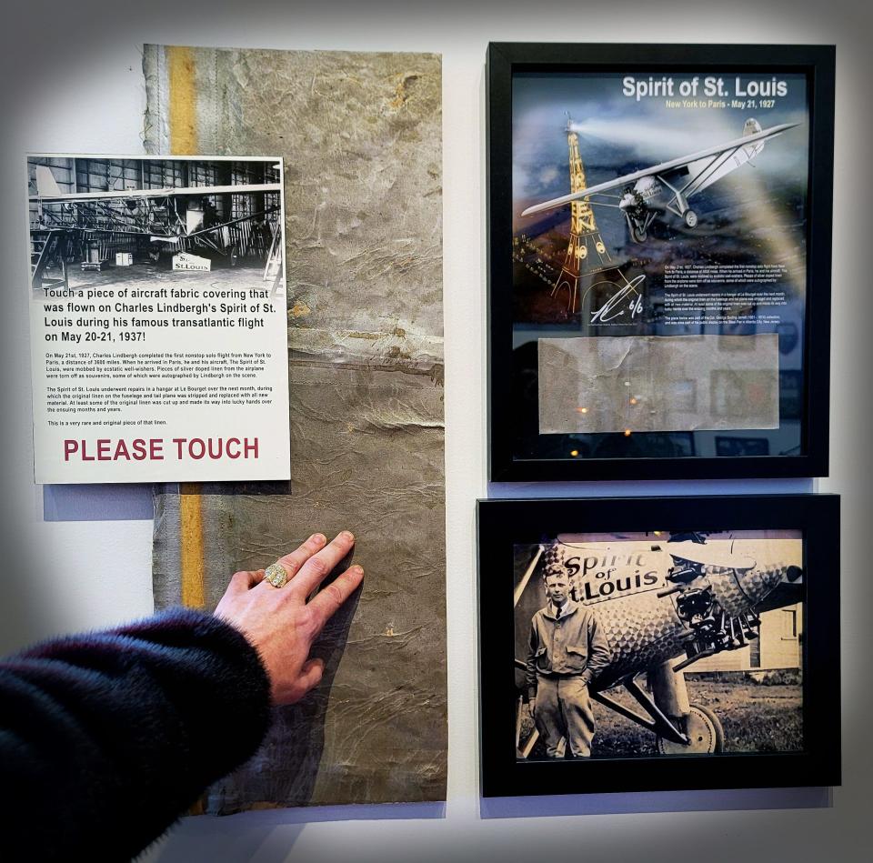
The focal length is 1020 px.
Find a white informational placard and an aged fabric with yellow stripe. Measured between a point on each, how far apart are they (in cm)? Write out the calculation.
White informational placard: pixel (158, 318), depth ≈ 87.4 cm
Aged fabric with yellow stripe: pixel (335, 406), depth ≈ 88.8 cm
Gap in the image plane ≈ 16.7 cm
Depth gap = 88.8 − 87.4 = 1.4 cm
Total distance = √(gap in the image plane² + depth gap²) = √(16.7² + 1.4²) = 16.8 cm
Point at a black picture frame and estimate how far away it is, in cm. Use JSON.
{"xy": [500, 283], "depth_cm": 88.1}
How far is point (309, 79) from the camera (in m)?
0.870
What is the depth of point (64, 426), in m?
0.879
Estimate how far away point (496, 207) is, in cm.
87.8
